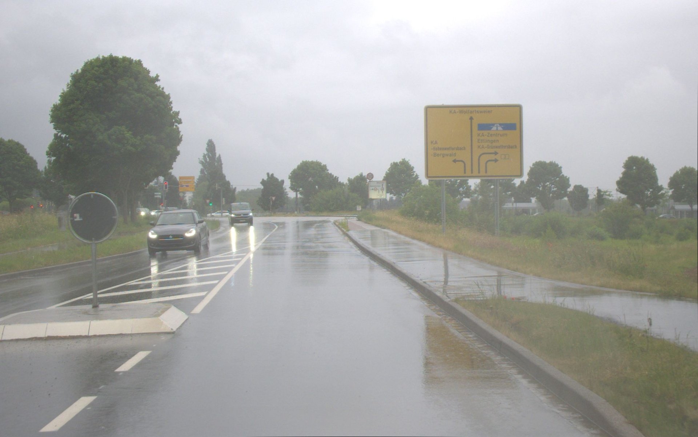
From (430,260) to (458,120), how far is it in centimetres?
523

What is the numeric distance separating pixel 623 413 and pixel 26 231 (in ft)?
149

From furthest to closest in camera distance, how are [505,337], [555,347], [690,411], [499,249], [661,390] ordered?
[499,249]
[505,337]
[555,347]
[661,390]
[690,411]

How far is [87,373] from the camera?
47.5ft

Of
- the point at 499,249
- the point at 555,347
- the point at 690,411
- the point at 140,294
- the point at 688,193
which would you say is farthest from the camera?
the point at 688,193

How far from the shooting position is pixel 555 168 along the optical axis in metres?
45.6

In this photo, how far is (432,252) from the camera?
151ft

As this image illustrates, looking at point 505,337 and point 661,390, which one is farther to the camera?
point 505,337

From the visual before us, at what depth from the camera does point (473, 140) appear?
4584 centimetres

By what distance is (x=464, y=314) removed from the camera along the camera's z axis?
55.1 feet

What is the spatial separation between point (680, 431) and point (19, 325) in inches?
361

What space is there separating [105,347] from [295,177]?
31.7m

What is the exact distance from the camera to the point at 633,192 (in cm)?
4482

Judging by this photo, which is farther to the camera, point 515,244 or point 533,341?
point 515,244

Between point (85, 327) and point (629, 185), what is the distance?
3327cm

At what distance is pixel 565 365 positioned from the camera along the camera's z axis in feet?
37.9

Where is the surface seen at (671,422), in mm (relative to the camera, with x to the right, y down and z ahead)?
(2199, 1397, 8427)

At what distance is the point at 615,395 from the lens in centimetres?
944

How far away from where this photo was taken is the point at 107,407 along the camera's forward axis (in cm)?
961

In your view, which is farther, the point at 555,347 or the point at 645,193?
the point at 645,193

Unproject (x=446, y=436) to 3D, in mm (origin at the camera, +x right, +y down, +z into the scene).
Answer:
(3648, 8048, 45560)

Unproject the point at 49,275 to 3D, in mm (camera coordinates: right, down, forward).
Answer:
(-7534, 1541, 31571)

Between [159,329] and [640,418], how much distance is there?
732 centimetres
